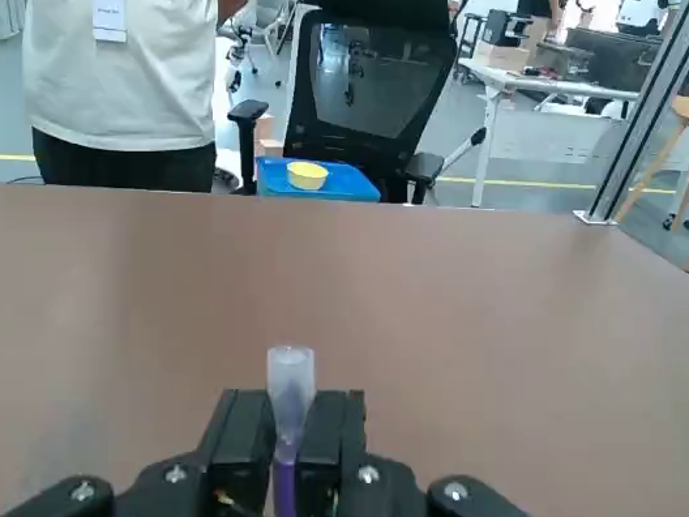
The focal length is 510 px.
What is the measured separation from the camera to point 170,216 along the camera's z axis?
29.28 inches

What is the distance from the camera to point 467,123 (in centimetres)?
384.5

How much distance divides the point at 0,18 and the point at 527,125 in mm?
4247

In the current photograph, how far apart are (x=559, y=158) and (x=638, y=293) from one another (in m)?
2.565

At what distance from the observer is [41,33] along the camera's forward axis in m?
0.930

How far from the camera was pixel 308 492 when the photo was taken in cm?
11.5

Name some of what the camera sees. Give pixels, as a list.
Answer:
- purple marker (289,500)

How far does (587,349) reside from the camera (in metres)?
0.627

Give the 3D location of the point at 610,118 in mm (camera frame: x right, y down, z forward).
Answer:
(1579, -837, 3063)

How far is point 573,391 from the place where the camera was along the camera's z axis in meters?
0.557

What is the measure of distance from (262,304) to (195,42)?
0.653 metres

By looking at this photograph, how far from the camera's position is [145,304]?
56.0cm

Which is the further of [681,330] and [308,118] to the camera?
[308,118]

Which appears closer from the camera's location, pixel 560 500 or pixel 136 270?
pixel 560 500

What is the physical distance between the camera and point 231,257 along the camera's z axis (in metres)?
0.673

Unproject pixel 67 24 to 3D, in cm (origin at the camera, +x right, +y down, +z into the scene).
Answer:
(-51.4, -43.4, 90.4)

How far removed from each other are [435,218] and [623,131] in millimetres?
395

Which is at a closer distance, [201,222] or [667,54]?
[201,222]
